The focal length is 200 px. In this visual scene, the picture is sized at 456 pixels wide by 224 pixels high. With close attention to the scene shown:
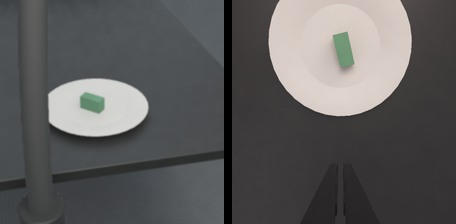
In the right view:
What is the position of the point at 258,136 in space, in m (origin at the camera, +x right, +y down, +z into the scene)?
(-0.186, 0.052, 0.439)

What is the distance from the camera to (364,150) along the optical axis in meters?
0.449

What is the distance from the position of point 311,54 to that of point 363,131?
19.3 centimetres

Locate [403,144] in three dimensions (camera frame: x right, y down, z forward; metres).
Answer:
(0.133, 0.072, 0.446)

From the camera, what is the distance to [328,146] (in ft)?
1.463

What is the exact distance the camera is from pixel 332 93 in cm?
40.8

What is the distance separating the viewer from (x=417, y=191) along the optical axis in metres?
0.476

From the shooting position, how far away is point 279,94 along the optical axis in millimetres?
416

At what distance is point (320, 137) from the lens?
44.0 centimetres

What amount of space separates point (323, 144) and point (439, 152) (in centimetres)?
26.2

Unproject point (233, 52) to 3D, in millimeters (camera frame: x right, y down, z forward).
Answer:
(-217, -117, 395)

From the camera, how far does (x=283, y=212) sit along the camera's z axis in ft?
1.604

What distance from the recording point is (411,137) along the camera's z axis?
441 millimetres

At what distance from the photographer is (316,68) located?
15.71 inches

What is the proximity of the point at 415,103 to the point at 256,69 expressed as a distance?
13.09 inches
